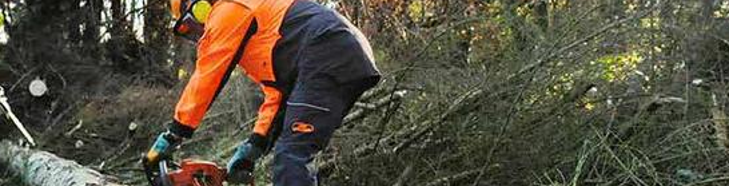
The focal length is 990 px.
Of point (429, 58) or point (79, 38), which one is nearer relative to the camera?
point (429, 58)

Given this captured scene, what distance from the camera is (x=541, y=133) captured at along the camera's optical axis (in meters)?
4.74

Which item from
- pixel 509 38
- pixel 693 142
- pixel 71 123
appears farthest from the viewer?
pixel 71 123

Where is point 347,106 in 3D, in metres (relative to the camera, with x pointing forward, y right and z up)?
(4.03, -0.07, -0.05)

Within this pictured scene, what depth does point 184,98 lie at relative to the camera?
3.87 meters

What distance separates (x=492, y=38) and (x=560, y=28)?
0.52m

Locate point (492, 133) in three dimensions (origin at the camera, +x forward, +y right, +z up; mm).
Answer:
(4776, 613, -193)

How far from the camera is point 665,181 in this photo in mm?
4404

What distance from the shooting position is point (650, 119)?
479cm

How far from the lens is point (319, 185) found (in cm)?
479

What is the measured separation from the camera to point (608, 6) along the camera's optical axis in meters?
5.44

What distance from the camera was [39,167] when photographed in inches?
215

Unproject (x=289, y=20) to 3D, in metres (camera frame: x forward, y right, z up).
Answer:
(3.99, -0.31, 0.29)

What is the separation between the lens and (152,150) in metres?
3.84

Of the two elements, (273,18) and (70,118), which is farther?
(70,118)

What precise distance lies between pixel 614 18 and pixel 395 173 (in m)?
1.53

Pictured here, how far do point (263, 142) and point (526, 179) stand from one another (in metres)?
1.28

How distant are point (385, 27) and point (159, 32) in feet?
16.6

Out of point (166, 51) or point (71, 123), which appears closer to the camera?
point (71, 123)

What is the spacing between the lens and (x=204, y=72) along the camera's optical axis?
383 cm

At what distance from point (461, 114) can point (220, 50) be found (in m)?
1.57

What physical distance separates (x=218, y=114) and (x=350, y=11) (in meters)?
2.06

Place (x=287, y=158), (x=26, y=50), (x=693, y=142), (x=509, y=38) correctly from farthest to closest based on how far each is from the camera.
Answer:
(x=26, y=50), (x=509, y=38), (x=693, y=142), (x=287, y=158)
